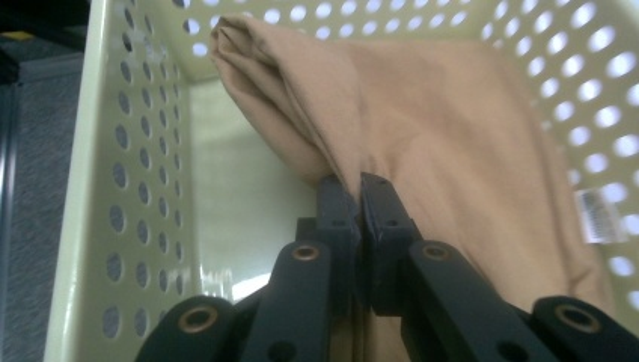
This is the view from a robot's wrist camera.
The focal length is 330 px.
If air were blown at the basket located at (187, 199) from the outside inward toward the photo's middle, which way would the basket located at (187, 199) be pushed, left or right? right
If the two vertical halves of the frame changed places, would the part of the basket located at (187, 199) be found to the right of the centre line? yes
